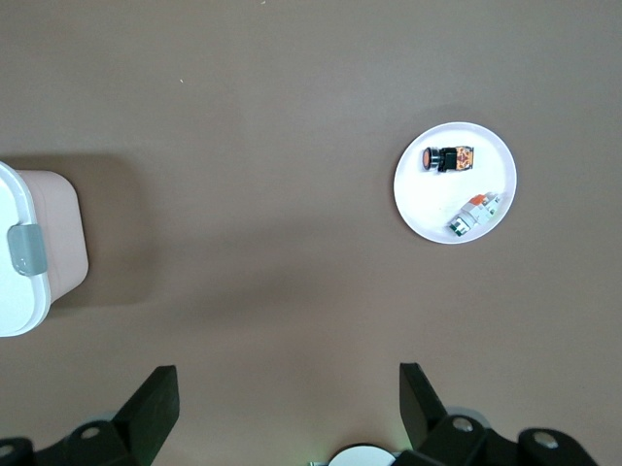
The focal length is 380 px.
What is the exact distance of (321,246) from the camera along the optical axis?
615mm

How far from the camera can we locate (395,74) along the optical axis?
0.561 m

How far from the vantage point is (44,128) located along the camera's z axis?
1.944ft

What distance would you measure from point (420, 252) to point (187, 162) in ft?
1.318

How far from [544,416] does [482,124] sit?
52.1 cm

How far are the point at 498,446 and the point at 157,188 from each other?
602mm

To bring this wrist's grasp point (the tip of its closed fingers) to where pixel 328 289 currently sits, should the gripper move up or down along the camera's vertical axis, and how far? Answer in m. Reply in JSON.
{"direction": "down", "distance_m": 0.033}

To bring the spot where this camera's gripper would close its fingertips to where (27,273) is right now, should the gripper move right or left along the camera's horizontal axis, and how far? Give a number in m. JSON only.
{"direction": "left", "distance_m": 0.350}

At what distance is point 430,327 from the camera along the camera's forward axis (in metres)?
0.636

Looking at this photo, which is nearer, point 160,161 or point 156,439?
point 156,439

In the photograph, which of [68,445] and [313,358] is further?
[313,358]

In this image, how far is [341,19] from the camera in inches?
21.61

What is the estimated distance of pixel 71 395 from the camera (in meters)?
0.684

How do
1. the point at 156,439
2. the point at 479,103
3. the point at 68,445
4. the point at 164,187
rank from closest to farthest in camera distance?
the point at 68,445 → the point at 156,439 → the point at 479,103 → the point at 164,187

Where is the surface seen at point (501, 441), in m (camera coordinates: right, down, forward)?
(0.053, 0.058, 0.104)

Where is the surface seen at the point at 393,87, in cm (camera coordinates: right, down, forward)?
(12.0, -22.1, 56.5)

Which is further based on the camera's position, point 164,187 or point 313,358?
point 313,358

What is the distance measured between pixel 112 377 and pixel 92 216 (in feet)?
0.961

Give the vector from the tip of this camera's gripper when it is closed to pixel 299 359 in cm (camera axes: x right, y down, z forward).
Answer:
(-1.3, 15.9, 49.2)

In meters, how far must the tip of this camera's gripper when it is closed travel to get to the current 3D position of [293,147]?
0.466

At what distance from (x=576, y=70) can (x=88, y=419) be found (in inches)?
39.67

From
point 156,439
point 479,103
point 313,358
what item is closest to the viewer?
point 156,439

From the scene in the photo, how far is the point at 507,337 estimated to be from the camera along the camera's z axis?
0.635 metres

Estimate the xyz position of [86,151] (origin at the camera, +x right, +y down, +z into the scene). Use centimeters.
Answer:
(-36.4, -13.3, 59.8)

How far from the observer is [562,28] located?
54.1 centimetres

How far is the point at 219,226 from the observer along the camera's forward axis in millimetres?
615

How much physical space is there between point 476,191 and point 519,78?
0.177 m
